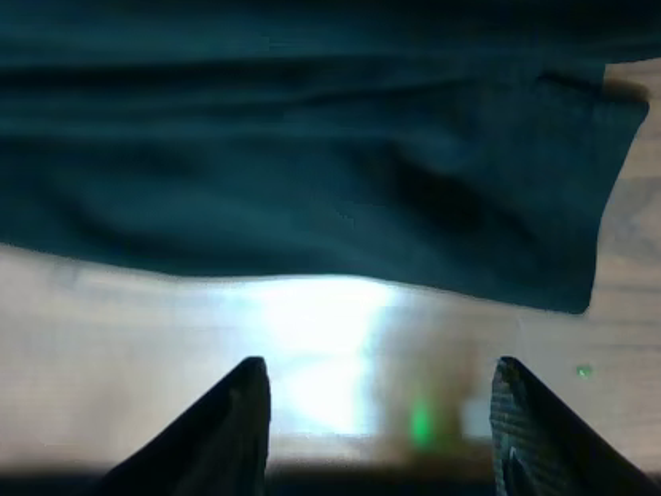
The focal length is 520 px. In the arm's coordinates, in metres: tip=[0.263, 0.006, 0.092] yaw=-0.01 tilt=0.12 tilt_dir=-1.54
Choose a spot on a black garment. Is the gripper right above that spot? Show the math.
Black garment: pixel (252, 99)
Going straight down, the gripper lands at: (381, 151)
Error right in the image ≈ -0.044 m
Error up in the image ≈ 0.020 m
Image right, in the arm's axes = (cos(yaw), sin(yaw)) = (cos(-0.01), sin(-0.01)) = (1.000, -0.010)
Image up, in the arm's axes = (-sin(yaw), cos(yaw)) = (0.010, 1.000)
Move = error right · image right + error up · image up = -0.044 · (1.000, -0.010) + 0.020 · (0.010, 1.000) = (-0.044, 0.020) m
Goal = tip + move = (0.263, 0.006) + (-0.044, 0.020) = (0.219, 0.026) m
Length of the move = √((-0.044)² + 0.020²) = 0.048 m
Lined up (within 0.02 m)? 0.048 ≥ 0.02, so no
